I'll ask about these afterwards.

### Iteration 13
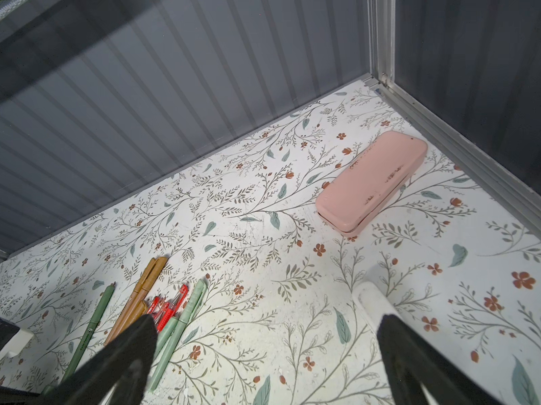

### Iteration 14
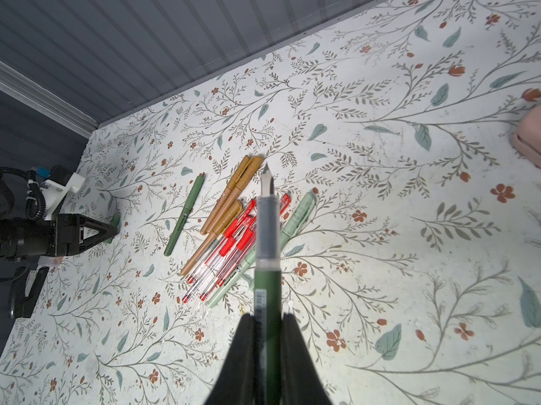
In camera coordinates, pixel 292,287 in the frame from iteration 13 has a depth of 301 millimetres.
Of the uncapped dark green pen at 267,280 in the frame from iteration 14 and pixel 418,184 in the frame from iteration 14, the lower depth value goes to the uncapped dark green pen at 267,280 in the frame from iteration 14.
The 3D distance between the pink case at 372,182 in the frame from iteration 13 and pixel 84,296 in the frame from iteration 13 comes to 562 millimetres.
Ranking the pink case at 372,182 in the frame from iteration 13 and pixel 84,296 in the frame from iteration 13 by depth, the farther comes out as pixel 84,296 in the frame from iteration 13.
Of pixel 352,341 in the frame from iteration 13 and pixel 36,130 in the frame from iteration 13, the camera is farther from pixel 36,130 in the frame from iteration 13.
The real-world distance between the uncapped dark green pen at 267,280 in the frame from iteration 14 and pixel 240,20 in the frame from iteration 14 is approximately 505 millimetres.
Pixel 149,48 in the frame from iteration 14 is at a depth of 507 millimetres.
